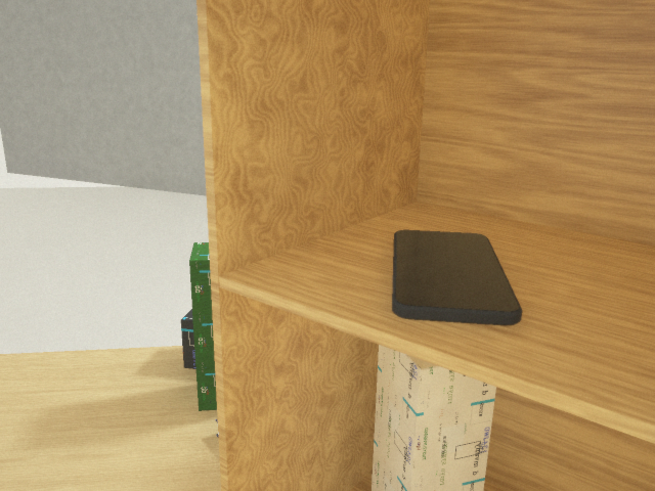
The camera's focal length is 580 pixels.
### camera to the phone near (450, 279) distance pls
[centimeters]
34.9

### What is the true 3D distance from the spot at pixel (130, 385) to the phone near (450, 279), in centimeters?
55.5

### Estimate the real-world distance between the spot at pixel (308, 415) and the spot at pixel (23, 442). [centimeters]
37.0

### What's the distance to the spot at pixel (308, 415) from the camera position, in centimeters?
48.8

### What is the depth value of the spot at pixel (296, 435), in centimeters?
47.9

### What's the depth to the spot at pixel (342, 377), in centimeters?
52.0

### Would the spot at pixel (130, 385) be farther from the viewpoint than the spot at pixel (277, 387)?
yes

